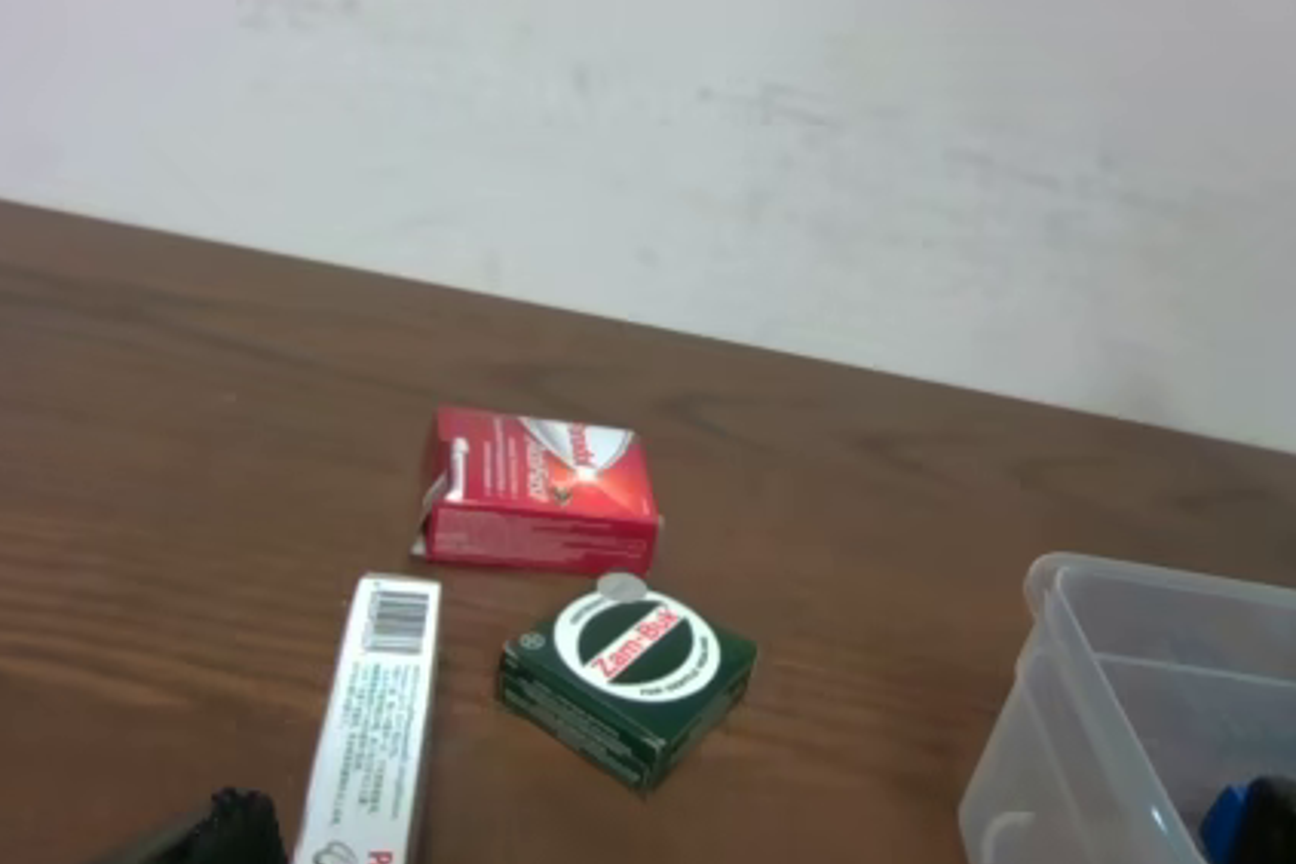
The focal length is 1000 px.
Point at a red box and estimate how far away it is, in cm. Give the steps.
Position in the image: (537, 485)
Edges: (429, 482), (655, 502)
Size in the image = sqrt((655 - 429)^2 + (502 - 482)^2) = 227 px
Physical size: about 8.7 cm
Distance from the camera = focal length * physical size / size in the image = 1000 * 8.7 / 227 = 38.3 cm
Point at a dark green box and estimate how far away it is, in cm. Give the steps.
Position in the image: (626, 675)
Edges: (550, 623), (709, 726)
Size in the image = sqrt((709 - 550)^2 + (726 - 623)^2) = 189 px
Physical size: about 6.3 cm
Distance from the camera = focal length * physical size / size in the image = 1000 * 6.3 / 189 = 33.3 cm
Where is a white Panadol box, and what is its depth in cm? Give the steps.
Position in the image: (363, 801)
Edges: (307, 798), (415, 817)
Size in the image = sqrt((415 - 307)^2 + (817 - 798)^2) = 110 px
Physical size: about 2.5 cm
Distance from the camera = focal length * physical size / size in the image = 1000 * 2.5 / 110 = 22.7 cm
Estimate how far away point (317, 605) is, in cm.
35.0
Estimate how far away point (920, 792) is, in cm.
34.4
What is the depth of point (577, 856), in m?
0.289
